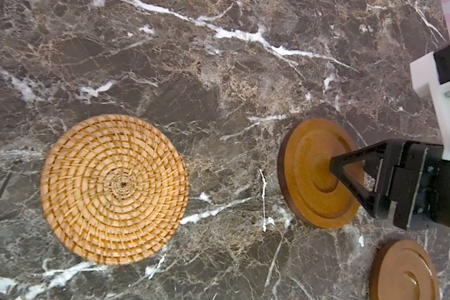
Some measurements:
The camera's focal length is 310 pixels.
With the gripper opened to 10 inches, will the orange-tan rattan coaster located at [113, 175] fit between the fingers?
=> Yes.
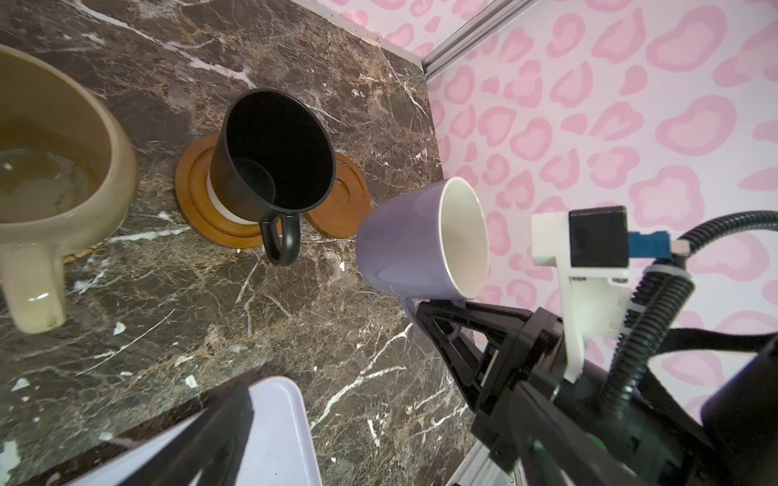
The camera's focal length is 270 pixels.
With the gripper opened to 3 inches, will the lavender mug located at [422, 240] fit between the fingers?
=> No.
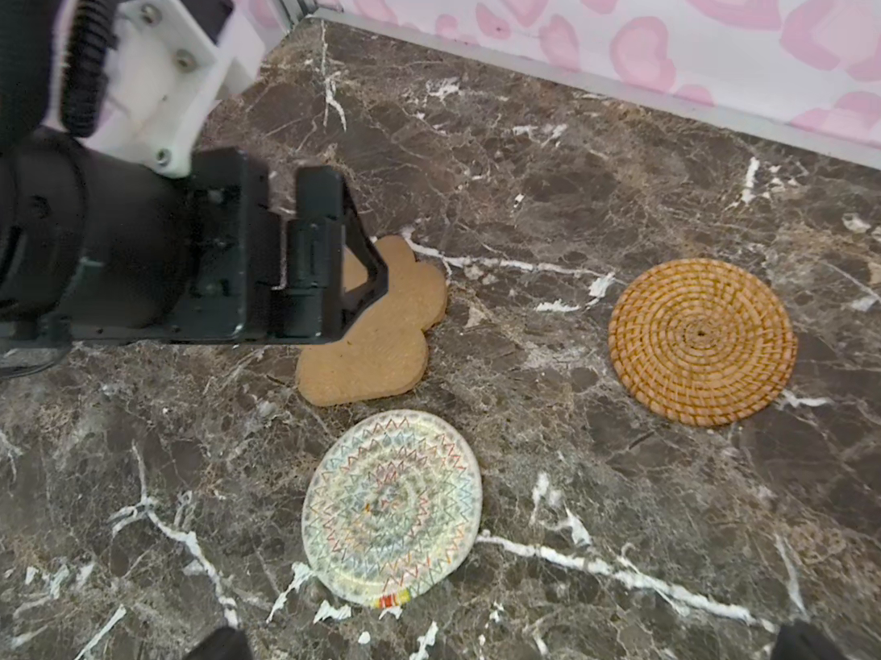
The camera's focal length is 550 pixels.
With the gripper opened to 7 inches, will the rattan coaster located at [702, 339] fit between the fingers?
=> Yes.
